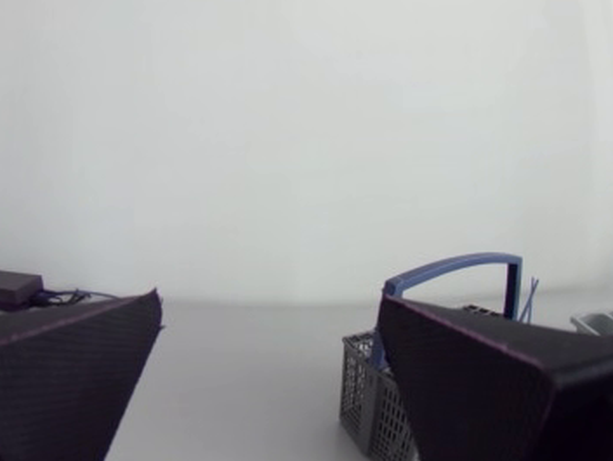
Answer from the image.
Pixel (x=322, y=80) vs the basket at pixel (x=369, y=397): is the first one nearer the camera?
[A] No [B] Yes
[A]
How much distance separates the camera from pixel (x=183, y=327)?
[A] 0.700 m [B] 0.338 m [C] 1.448 m
[A]
Depth estimate for pixel (x=304, y=106), please.
[A] 0.457 m [B] 0.766 m
[B]
What distance is pixel (x=186, y=66) from the camera at?
[A] 0.730 m [B] 1.229 m [C] 0.434 m
[A]
